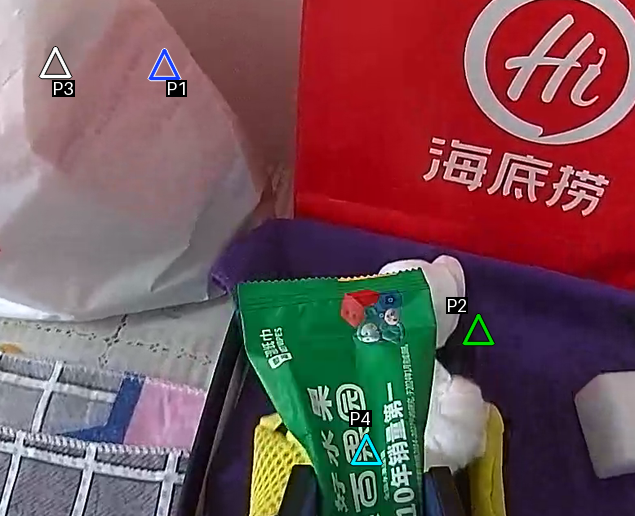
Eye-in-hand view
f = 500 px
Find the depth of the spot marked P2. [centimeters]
Maybe 26.8 centimeters.

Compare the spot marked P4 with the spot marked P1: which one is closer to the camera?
The spot marked P4 is nearer the lens.

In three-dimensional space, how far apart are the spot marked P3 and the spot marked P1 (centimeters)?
Best guess: 6.2 centimeters.

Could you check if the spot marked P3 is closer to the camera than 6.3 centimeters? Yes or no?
no

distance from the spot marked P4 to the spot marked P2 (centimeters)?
The distance is about 17.9 centimeters.

